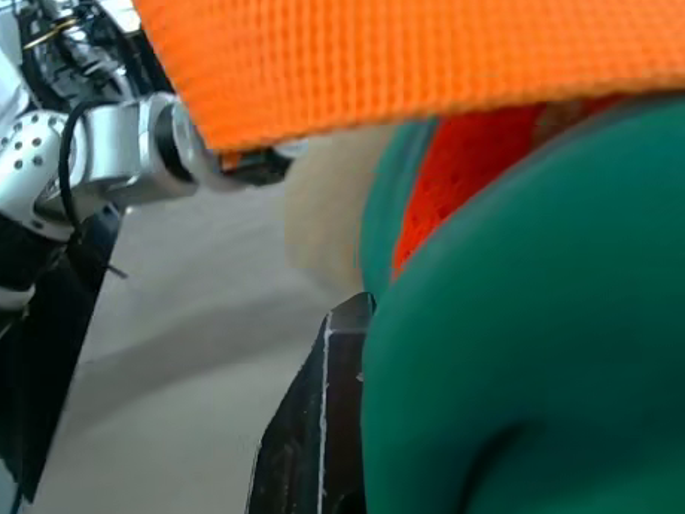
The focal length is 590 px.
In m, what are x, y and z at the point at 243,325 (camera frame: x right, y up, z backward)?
(-0.070, -0.049, -0.421)

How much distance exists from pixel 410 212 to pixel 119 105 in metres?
0.325

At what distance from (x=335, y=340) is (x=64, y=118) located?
0.337m

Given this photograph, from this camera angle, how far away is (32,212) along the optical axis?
346mm

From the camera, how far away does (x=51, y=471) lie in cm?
35.2

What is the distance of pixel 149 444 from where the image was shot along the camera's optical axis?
353 millimetres

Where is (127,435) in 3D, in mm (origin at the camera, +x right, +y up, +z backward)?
(-132, -109, -362)

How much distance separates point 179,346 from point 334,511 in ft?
1.257

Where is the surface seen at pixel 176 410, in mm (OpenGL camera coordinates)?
(-104, -96, -370)

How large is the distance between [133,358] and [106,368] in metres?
0.020

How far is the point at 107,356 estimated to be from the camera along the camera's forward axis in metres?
0.429

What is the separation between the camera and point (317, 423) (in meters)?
0.064

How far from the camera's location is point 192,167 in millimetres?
328

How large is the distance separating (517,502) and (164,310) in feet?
1.426

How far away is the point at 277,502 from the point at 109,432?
1.129 ft

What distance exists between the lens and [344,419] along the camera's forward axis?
64 mm

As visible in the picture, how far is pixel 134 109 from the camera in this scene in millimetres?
342

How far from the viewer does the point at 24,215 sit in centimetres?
34.6
